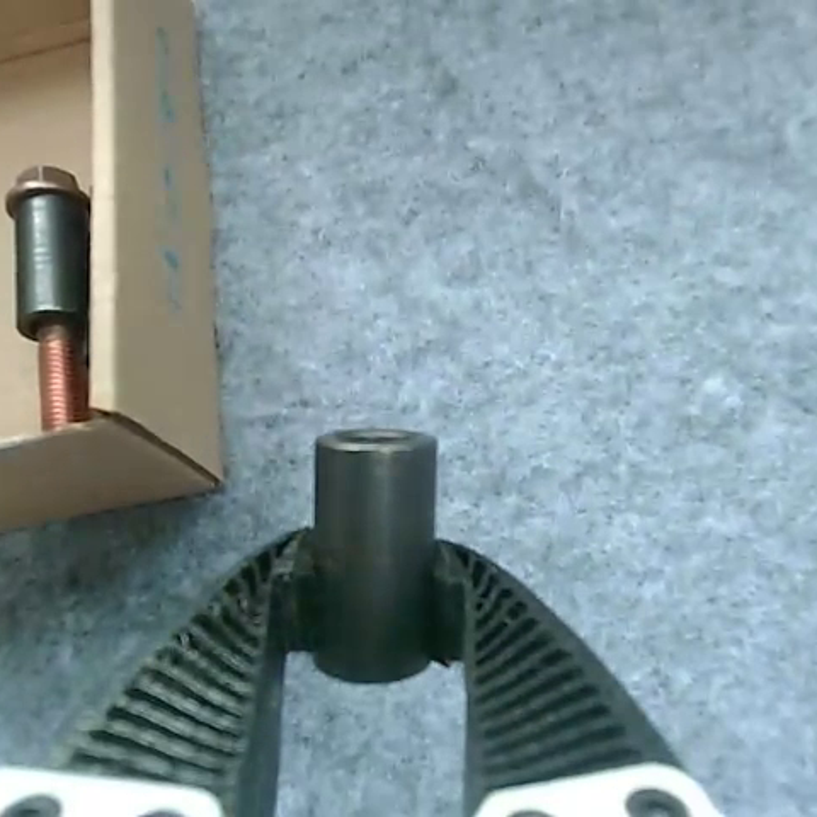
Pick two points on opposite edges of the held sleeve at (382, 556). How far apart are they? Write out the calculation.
Actual span ~ 1.8 cm
Opposite edges: (310, 555), (434, 557)
Span in pixels = sqrt((434 - 310)**2 + (557 - 555)**2) = 124 px
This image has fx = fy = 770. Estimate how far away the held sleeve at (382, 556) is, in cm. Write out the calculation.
Distance from the camera = focal length * actual span / span in pixels = 770 * 1.8 / 124 = 11.2 cm
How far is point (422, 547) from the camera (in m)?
0.11
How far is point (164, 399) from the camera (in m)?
0.15
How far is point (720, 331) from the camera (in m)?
0.17
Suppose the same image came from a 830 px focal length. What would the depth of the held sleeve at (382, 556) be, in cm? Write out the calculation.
Distance from the camera = focal length * actual span / span in pixels = 830 * 1.8 / 124 = 12.0 cm
